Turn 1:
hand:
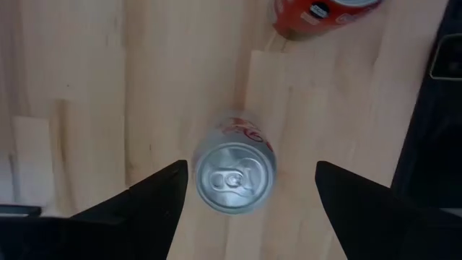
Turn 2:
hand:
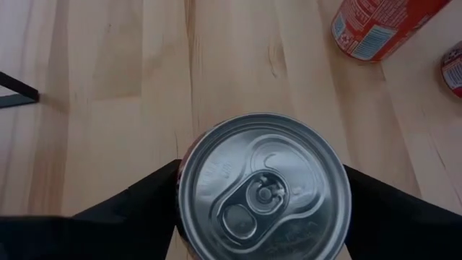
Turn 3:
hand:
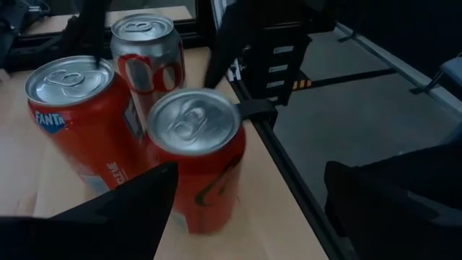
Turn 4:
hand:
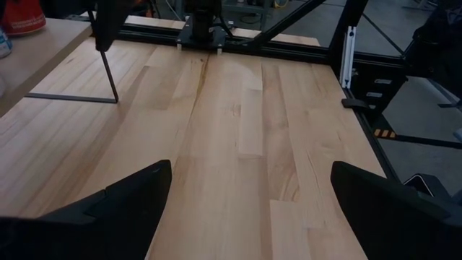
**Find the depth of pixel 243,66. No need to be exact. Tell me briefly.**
Approximately 23 inches.

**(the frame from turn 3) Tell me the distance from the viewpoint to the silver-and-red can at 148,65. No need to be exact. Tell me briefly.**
8 inches, roughly.

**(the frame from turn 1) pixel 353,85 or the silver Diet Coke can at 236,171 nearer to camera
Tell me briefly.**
Going with the silver Diet Coke can at 236,171.

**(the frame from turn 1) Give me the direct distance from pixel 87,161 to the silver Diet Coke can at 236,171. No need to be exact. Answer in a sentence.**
They're about 9 inches apart.

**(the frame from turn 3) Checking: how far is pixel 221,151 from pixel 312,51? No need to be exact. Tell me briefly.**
Just about 91 inches.

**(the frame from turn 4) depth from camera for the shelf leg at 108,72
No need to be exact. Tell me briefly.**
16 inches from the camera.

